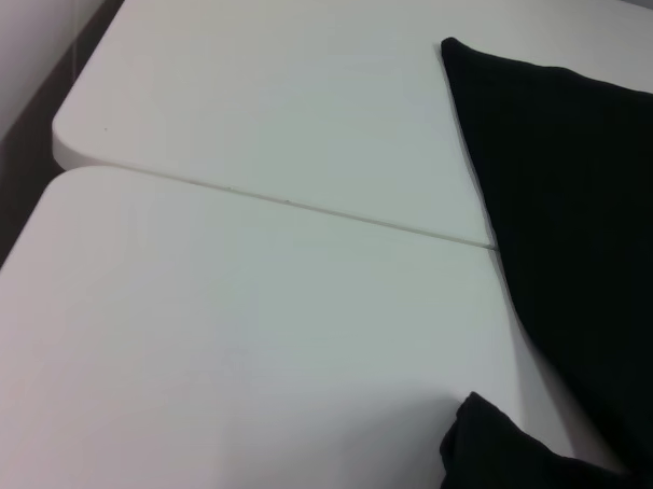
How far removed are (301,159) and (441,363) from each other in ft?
0.52

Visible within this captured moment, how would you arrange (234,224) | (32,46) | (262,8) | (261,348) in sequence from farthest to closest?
1. (262,8)
2. (32,46)
3. (234,224)
4. (261,348)

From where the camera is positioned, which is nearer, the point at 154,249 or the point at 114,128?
the point at 154,249

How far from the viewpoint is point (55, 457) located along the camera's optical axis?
8.82 inches

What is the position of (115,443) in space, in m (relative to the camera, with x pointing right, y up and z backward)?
(-0.075, -0.071, -0.233)

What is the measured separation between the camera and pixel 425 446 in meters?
0.27

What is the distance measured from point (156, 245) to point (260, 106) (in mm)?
155

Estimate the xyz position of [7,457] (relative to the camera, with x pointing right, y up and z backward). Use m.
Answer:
(-0.106, -0.071, -0.220)

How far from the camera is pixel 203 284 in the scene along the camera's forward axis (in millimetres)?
301

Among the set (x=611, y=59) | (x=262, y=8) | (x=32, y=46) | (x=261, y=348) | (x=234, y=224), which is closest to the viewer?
(x=261, y=348)

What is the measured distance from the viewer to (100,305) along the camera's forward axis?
277 millimetres

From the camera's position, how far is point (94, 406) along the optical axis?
242mm

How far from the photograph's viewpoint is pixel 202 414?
0.25 meters

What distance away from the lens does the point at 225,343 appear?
280 mm

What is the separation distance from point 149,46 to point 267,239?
0.20 m

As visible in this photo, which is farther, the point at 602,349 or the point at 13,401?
the point at 602,349

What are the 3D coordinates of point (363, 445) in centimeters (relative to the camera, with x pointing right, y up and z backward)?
(1.5, -8.0, -26.1)

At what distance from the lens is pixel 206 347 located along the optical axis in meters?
0.28

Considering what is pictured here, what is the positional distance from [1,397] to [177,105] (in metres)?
0.22

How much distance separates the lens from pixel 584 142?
51.6 cm

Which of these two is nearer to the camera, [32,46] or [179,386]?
[179,386]

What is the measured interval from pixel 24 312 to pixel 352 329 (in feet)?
0.46

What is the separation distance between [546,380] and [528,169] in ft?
0.62
